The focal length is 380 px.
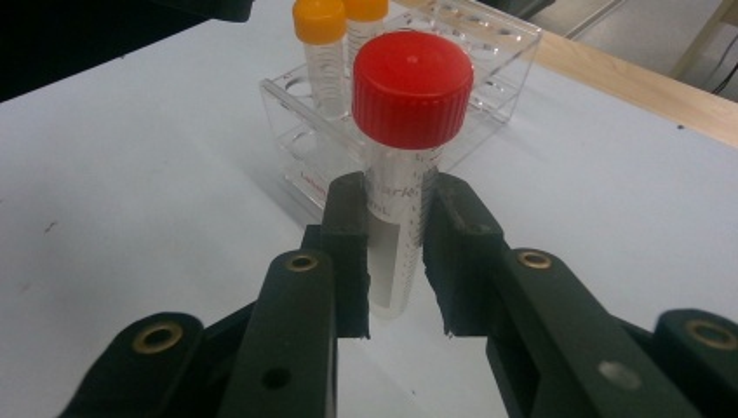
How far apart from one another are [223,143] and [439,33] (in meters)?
0.166

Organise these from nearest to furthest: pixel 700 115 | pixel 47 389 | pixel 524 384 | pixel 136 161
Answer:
1. pixel 524 384
2. pixel 47 389
3. pixel 136 161
4. pixel 700 115

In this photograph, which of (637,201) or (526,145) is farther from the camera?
(526,145)

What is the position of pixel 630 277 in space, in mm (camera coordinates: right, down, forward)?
(147, 39, 211)

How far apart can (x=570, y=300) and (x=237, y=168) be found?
0.236 m

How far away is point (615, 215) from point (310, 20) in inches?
8.43

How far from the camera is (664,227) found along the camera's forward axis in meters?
0.231

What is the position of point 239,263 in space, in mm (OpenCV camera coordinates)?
(-73, 31, 215)

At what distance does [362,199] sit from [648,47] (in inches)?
83.39

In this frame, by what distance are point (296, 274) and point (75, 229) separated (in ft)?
0.747

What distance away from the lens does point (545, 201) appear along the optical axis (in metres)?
0.243

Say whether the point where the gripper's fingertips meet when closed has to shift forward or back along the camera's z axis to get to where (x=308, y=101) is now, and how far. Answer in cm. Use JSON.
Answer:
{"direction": "forward", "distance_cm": 8.0}

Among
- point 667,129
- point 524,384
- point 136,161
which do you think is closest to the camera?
point 524,384

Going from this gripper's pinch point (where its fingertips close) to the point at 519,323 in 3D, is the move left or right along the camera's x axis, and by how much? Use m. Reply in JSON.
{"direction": "right", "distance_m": 0.017}

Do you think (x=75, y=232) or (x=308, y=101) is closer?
(x=308, y=101)

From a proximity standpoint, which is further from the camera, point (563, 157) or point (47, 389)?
point (563, 157)

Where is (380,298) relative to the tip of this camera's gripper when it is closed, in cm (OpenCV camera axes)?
(-0.5, 2.2, 0.7)

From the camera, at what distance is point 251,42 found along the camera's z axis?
0.356 m

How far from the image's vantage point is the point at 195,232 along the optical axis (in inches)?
8.95

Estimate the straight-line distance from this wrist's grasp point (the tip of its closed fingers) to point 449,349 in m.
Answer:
0.102

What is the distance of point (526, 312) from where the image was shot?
0.206 feet

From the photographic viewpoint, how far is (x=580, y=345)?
0.053 metres

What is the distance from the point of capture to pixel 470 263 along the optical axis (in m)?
0.078

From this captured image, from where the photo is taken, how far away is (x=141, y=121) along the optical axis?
28.7 centimetres

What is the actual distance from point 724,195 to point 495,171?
0.148 metres

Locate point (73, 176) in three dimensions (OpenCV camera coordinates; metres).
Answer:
(-0.198, -0.022, 0.253)

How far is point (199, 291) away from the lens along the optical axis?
20.4 cm
